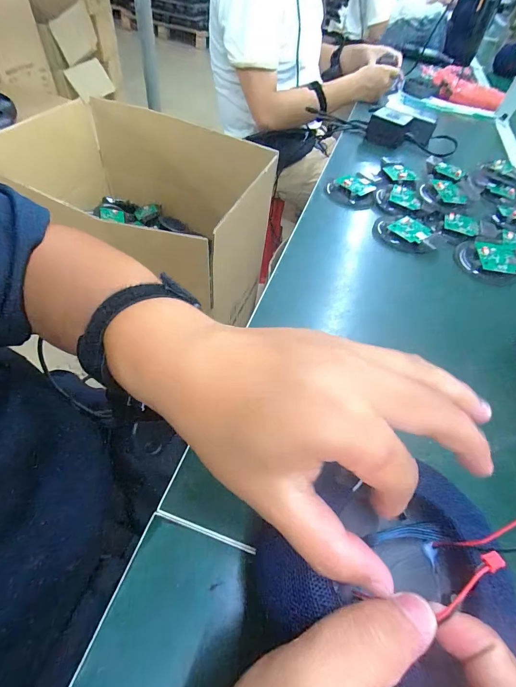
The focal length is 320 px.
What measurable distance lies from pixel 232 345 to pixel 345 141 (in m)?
0.794

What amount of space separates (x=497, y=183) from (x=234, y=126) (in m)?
0.832

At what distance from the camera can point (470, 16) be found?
109.1cm

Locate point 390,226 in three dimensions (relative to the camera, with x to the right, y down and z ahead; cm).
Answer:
(20.6, -18.3, 49.6)

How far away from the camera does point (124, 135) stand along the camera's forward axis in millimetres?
916

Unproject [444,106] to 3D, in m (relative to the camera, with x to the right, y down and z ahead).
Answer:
(0.545, -0.693, 0.926)

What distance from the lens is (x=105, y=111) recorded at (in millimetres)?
858

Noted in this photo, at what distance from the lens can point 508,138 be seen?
0.921 meters

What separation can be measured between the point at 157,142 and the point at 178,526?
972 millimetres

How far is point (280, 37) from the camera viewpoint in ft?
2.762

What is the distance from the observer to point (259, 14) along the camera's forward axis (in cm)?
75.2

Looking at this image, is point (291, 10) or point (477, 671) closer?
point (477, 671)

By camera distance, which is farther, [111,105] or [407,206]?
[111,105]

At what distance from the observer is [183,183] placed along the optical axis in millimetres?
952

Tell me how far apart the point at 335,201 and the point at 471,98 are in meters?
0.846

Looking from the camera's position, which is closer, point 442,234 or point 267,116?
point 442,234

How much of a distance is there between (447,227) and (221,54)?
832 mm

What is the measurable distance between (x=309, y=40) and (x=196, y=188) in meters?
0.526

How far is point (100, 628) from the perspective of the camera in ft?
0.646

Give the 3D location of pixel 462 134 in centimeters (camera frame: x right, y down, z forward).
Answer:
(62.3, -63.6, 96.5)

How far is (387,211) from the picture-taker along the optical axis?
0.548 m

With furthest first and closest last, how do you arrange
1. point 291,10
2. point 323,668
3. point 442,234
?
point 291,10 > point 442,234 > point 323,668

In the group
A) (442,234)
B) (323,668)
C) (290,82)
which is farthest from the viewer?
(290,82)
